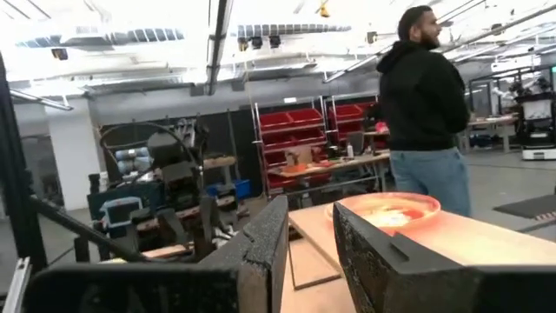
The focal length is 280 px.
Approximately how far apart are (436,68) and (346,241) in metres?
1.439

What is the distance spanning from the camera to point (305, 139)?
4.231 meters

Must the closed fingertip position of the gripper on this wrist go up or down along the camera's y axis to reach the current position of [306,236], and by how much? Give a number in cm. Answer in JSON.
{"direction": "down", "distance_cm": 9.1}

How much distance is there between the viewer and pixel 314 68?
5126 millimetres

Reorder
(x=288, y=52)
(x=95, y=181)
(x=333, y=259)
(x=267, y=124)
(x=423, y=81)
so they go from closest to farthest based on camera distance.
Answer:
(x=333, y=259) → (x=423, y=81) → (x=95, y=181) → (x=267, y=124) → (x=288, y=52)

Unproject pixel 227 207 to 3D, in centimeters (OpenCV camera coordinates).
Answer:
(-9.9, 9.3, 53.3)

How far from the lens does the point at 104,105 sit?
471.1 cm

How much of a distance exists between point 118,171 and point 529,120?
607.3 centimetres

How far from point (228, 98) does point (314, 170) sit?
8.989ft

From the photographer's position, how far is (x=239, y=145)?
4335 millimetres

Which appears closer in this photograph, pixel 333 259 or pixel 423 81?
pixel 333 259

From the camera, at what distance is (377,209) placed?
0.433 m

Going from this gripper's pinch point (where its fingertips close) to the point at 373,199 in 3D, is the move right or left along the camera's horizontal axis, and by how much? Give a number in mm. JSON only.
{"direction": "right", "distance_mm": 144}

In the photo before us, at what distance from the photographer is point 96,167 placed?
4.636m

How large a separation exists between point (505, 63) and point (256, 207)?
5.020 m

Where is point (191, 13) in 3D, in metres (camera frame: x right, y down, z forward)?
(-1.091, -1.800, 3.475)

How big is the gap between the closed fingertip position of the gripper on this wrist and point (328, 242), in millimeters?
254

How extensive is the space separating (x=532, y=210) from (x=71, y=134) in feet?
20.444

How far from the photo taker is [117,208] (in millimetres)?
2316

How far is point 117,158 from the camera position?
2438mm

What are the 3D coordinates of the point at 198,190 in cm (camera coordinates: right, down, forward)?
(-14.5, 5.9, 50.5)

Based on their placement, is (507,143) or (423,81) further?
(507,143)

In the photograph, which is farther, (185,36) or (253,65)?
(253,65)

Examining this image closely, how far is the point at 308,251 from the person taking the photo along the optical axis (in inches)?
26.36

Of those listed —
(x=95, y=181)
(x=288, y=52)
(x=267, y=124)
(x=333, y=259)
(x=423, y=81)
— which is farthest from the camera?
(x=288, y=52)

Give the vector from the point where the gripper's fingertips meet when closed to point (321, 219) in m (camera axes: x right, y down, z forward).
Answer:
(0.054, 0.076, 0.323)

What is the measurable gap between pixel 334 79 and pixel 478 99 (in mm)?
2552
